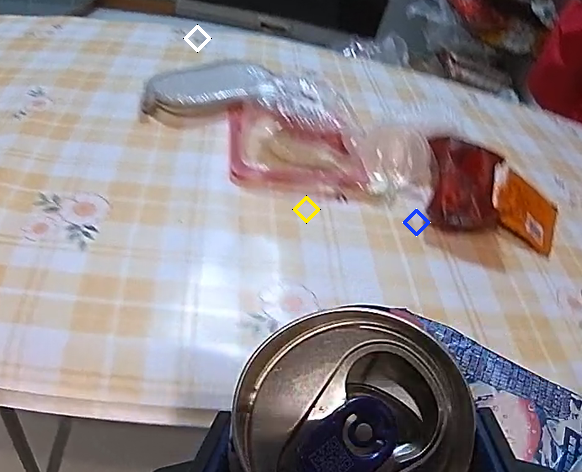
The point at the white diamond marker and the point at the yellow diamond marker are 38.6 centimetres apart.
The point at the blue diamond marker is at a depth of 45.5 centimetres.
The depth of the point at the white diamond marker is 68.1 centimetres.
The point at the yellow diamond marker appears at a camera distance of 43.0 centimetres.
